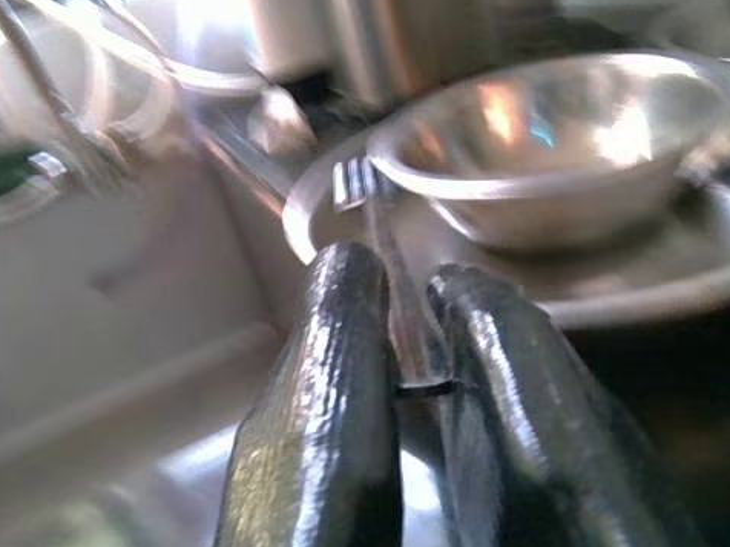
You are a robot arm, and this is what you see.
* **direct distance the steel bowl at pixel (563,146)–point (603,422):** 204 mm
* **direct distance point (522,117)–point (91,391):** 526 mm
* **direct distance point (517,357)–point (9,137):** 577 mm
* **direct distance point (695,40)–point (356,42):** 198 mm
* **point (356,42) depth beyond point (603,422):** 339 mm
